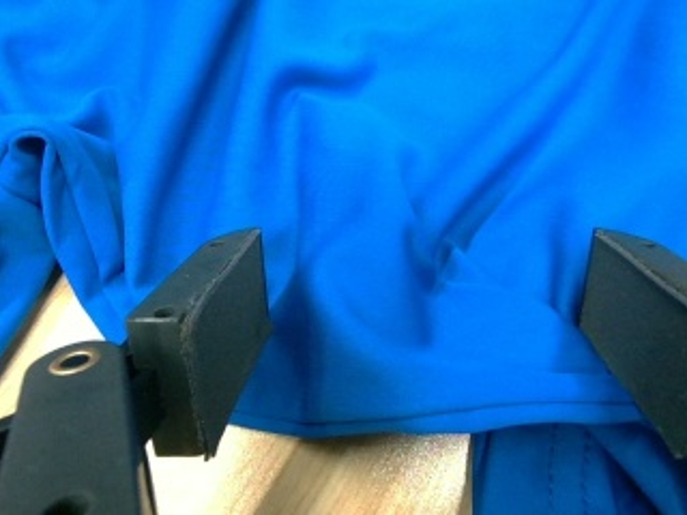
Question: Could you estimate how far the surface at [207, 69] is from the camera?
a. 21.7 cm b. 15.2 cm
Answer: b.

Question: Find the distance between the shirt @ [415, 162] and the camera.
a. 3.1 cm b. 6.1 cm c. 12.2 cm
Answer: c.

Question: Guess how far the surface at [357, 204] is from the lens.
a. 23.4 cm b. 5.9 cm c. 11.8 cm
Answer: c.

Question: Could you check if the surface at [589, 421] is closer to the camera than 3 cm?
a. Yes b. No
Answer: b.

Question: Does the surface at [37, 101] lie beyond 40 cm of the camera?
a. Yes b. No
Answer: b.

